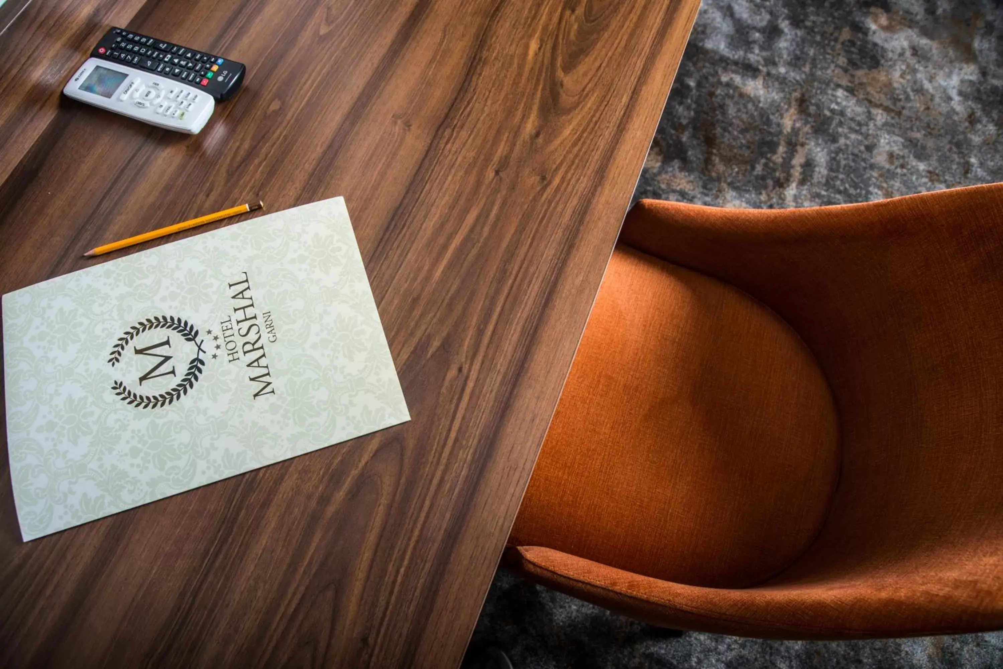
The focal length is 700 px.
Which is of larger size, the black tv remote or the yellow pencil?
The yellow pencil is bigger in reality.
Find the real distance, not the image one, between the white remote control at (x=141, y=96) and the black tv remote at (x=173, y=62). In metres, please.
approx 0.051 meters
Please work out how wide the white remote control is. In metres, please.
0.048 meters
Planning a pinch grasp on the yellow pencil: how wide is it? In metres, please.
Close to 0.006 meters.
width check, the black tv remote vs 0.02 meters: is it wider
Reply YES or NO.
YES
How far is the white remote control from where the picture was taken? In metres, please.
Approximately 0.741 meters.
